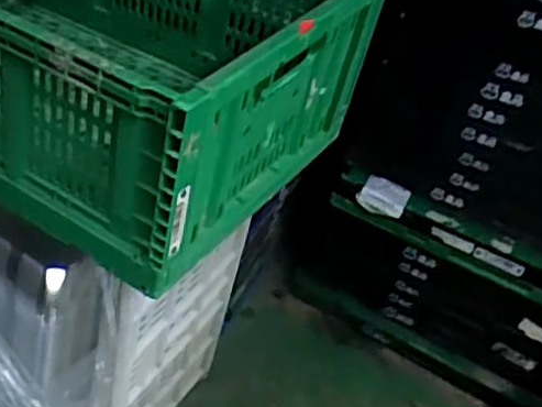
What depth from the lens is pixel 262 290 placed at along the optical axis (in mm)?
1554

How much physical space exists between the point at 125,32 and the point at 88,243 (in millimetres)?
446

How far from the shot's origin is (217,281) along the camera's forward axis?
1120 millimetres

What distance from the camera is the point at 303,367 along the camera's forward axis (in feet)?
4.879

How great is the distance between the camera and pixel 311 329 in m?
1.525

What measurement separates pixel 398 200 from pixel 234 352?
0.436 metres

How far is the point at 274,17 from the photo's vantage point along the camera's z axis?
0.908 meters

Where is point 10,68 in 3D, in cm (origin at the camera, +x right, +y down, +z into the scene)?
(-24.8, -13.1, 66.2)

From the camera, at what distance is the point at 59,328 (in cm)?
98.3

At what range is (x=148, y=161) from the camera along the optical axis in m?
0.626

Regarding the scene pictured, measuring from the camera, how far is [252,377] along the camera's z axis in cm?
143.8

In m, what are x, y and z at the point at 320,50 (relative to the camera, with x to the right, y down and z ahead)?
(0.042, -0.151, 0.758)

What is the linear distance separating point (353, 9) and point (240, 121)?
170mm

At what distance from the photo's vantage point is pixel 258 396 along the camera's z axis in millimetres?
1415

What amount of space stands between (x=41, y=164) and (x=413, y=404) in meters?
0.979

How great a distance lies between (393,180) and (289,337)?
0.407 m

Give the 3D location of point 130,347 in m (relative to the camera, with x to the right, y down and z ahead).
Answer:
(-0.186, 0.191, 0.934)
